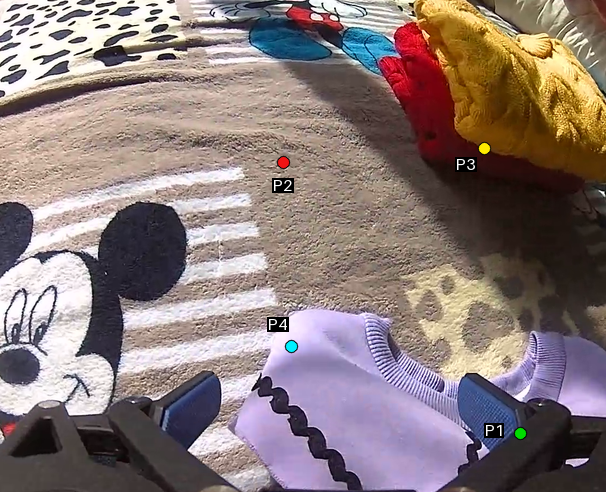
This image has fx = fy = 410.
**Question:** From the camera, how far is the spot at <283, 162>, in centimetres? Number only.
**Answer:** 28.6

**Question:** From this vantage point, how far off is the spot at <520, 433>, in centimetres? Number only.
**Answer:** 7.0

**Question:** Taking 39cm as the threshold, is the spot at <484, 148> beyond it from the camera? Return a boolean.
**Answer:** False

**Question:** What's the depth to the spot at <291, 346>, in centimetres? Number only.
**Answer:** 18.9

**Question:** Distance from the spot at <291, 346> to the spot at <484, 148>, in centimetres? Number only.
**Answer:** 21.7

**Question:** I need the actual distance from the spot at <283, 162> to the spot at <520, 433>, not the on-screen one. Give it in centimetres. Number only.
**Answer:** 24.5

